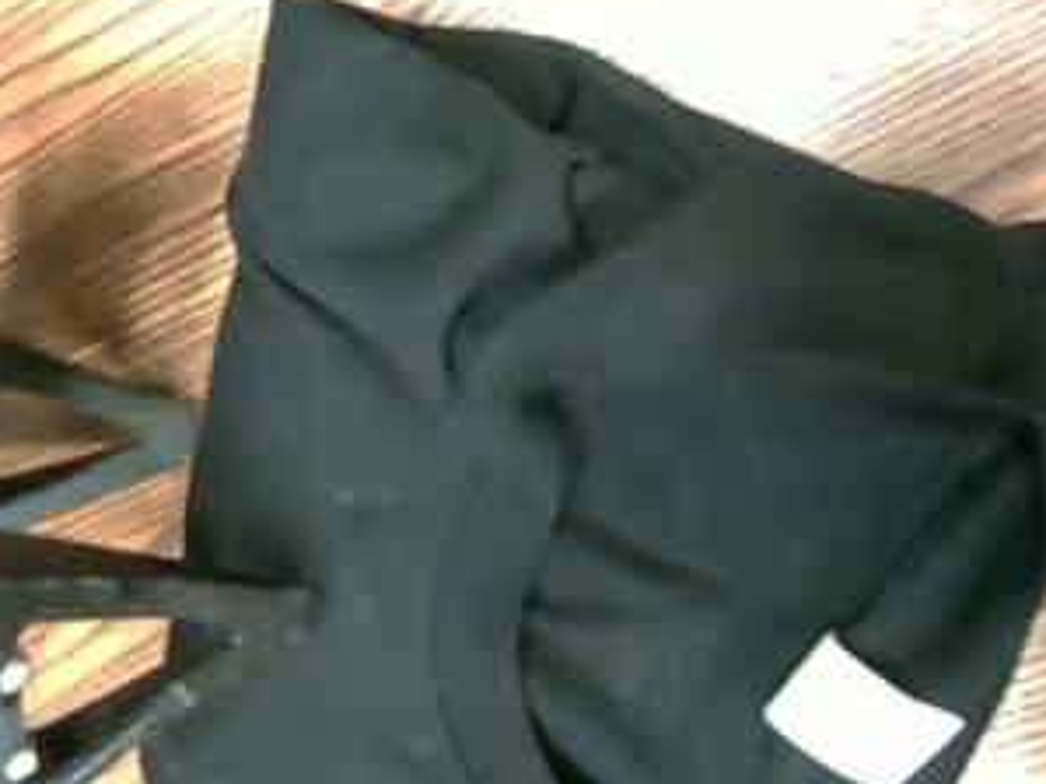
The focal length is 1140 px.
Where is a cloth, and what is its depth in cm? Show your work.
Location: (659, 383)
Opposite edges: (209, 423), (1034, 615)
Size in pixels = sqrt((1034 - 209)^2 + (615 - 423)^2) = 847 px
Physical size: about 20.0 cm
Distance from the camera = focal length * physical size / size in pixels = 1140 * 20.0 / 847 = 26.9 cm
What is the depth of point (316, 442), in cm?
29.0
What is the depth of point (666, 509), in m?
0.271
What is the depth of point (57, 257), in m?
0.323
